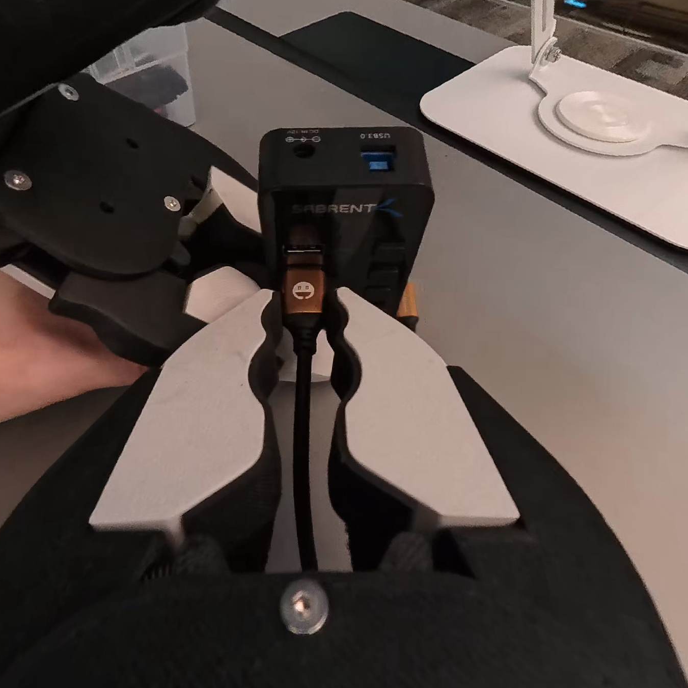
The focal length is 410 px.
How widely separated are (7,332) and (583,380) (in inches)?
9.25

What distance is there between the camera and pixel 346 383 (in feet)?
0.334

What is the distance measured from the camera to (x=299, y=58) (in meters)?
0.354

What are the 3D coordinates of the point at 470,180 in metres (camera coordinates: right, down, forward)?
(0.082, -0.112, 0.277)

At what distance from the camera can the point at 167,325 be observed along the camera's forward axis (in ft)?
0.378

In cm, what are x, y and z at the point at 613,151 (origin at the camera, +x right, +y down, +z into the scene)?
(18.0, -13.3, 28.9)

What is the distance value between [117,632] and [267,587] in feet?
0.058

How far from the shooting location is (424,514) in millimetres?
68

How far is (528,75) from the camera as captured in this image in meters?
0.335

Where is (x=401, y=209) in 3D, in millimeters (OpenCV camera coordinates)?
(16, -40, 118)

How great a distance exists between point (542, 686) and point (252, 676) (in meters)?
0.031

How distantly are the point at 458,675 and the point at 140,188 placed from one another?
133mm

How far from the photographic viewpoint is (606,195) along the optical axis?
27.0 cm

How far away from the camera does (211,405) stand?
84mm

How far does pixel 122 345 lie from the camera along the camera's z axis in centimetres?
11.1

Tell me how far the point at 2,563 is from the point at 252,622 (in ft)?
0.126

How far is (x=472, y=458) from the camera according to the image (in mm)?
77
